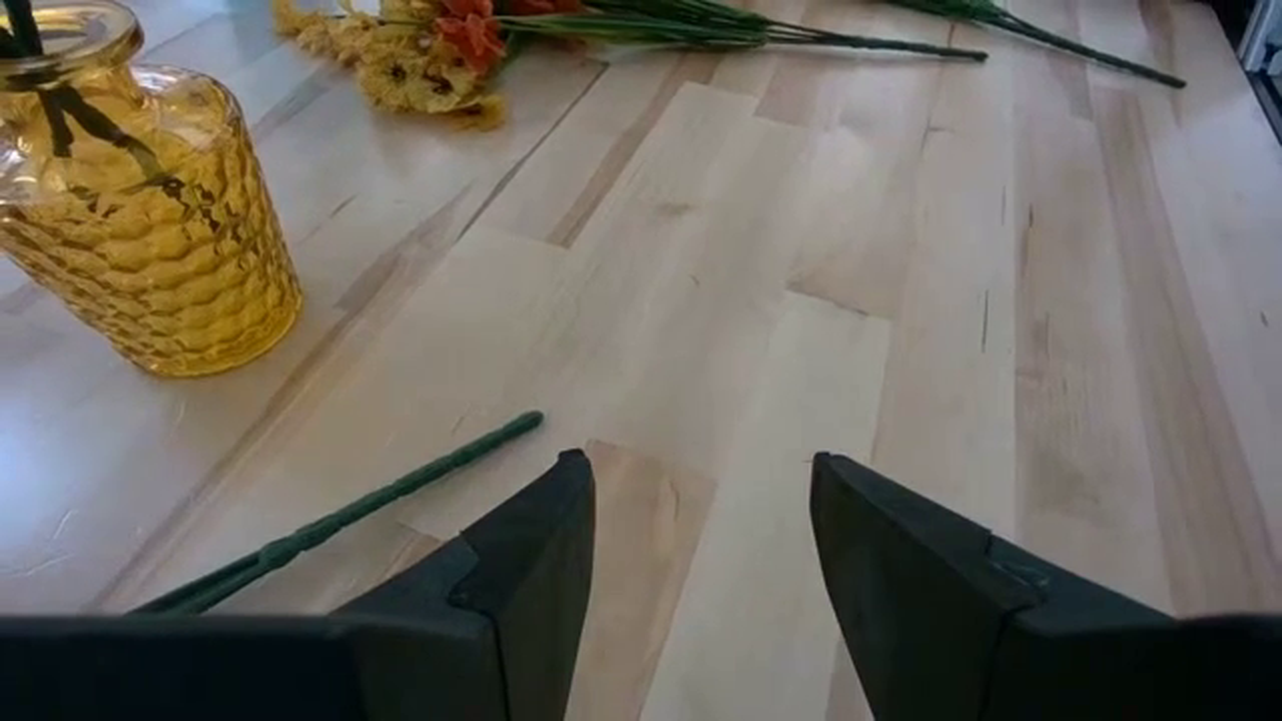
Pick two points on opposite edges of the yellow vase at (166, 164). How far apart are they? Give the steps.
Real size ≈ 7.2 cm
Edges: (59, 293), (227, 92)
Size in the image = √((227 - 59)² + (293 - 92)²) = 262 px
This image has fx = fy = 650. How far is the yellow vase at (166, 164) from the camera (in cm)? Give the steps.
Distance = focal length × real size / size in the image = 650 × 7.2 / 262 = 17.9 cm
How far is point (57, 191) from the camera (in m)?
0.159
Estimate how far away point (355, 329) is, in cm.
23.2
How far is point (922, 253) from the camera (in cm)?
27.7
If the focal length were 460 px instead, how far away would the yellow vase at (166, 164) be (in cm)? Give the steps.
Distance = focal length × real size / size in the image = 460 × 7.2 / 262 = 12.6 cm
